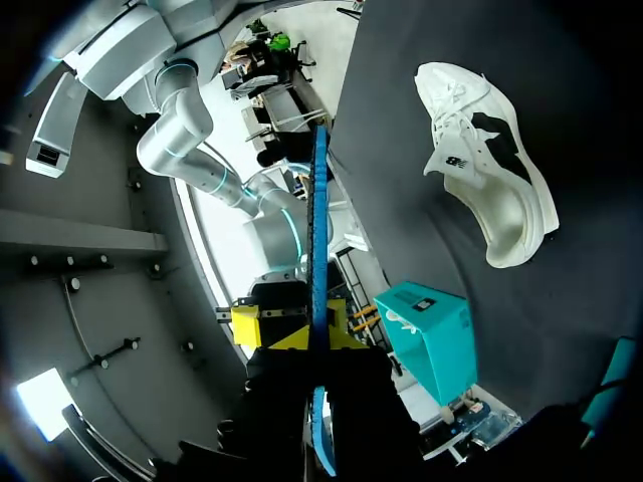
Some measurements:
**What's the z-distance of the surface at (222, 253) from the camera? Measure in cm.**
I'd say 318.3 centimetres.

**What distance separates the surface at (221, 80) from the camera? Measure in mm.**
Roughly 3092 millimetres from the viewpoint.

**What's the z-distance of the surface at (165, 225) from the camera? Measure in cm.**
I'd estimate 273.3 centimetres.

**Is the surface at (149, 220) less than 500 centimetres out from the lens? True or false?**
true

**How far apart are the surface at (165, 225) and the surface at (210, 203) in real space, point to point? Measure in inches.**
About 34.1 inches apart.

